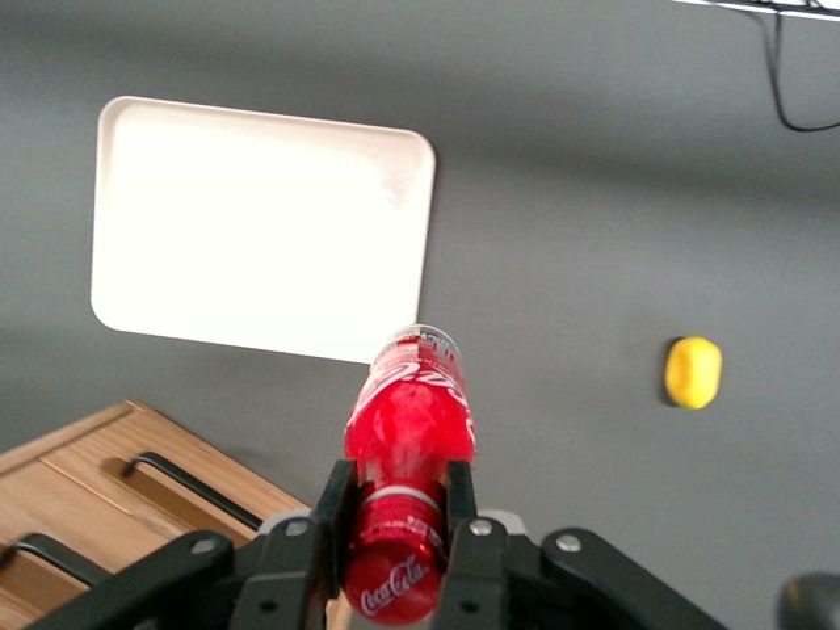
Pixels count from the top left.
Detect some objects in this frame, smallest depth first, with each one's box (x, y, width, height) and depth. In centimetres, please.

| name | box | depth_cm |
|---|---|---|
| wooden drawer cabinet | [0, 402, 303, 228] | 43.7 |
| black cable | [739, 0, 101, 133] | 54.6 |
| yellow block | [664, 337, 58, 73] | 55.6 |
| white tray | [92, 97, 342, 265] | 58.0 |

